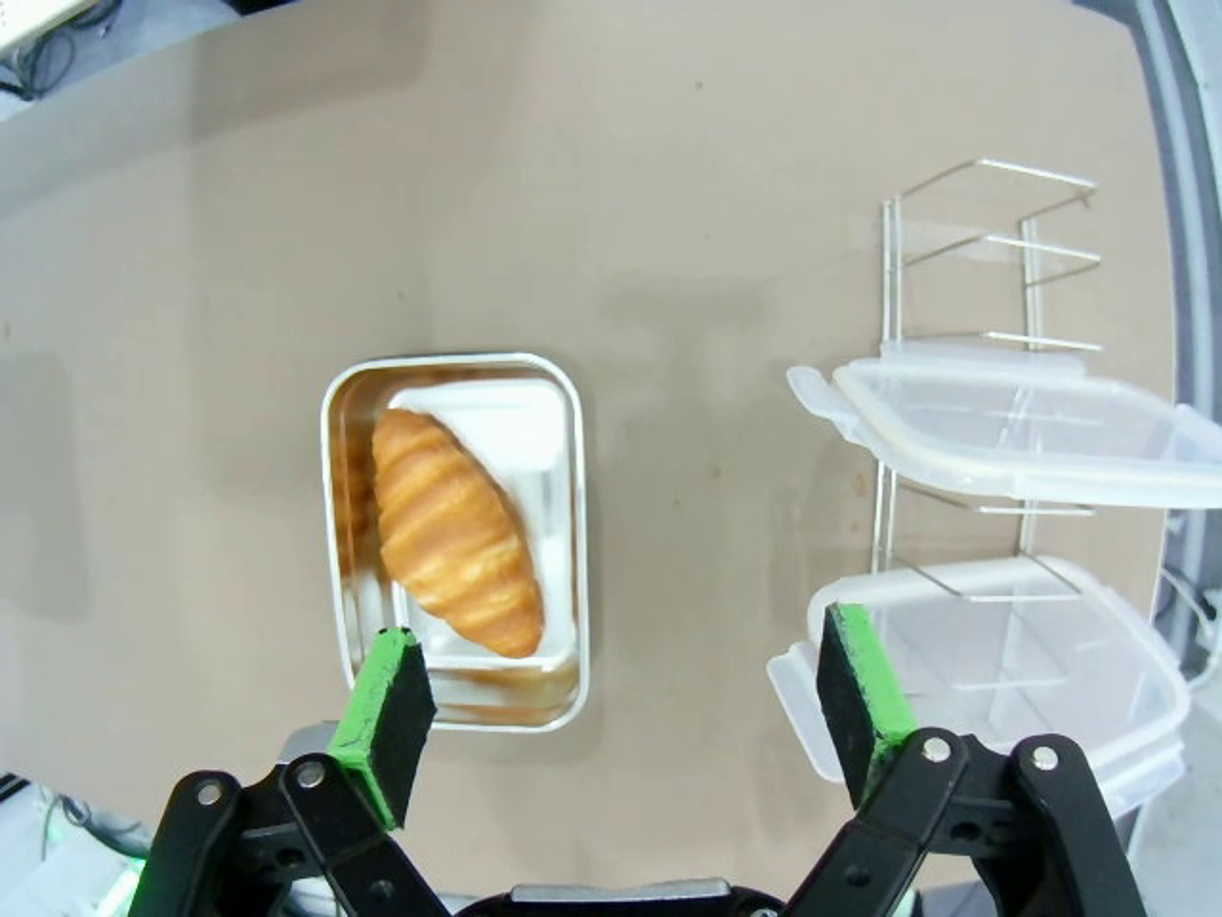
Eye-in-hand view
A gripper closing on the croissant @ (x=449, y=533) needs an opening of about 0.069 meters.
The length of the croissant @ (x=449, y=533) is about 0.129 meters.
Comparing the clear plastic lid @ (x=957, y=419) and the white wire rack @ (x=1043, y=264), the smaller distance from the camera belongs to the clear plastic lid.
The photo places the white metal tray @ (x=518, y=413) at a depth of 0.363 meters.
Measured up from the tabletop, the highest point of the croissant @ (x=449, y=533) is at 0.046 meters.
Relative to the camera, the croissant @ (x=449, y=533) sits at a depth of 0.329 meters.
